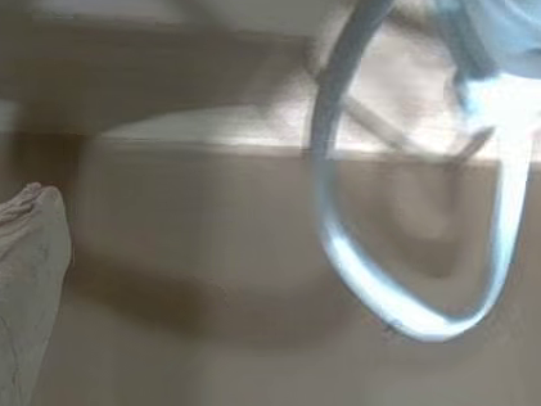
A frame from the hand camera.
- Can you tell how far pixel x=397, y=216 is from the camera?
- Roughly 9.0 inches
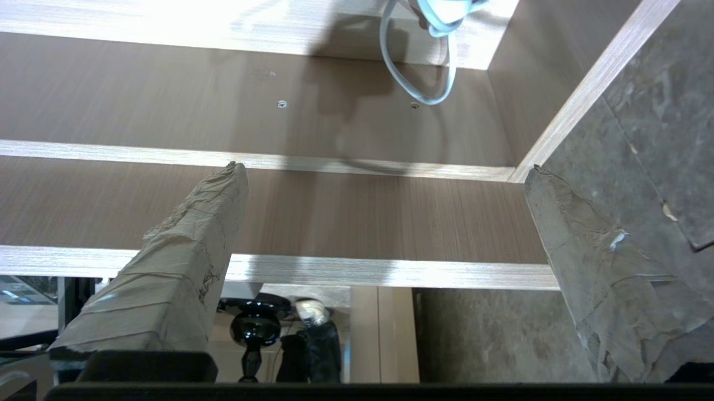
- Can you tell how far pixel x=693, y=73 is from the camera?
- Roughly 9.9 inches
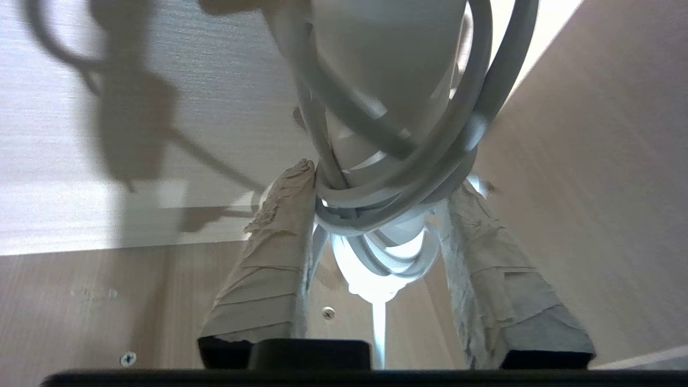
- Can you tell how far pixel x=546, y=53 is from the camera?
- Roughly 5.9 inches
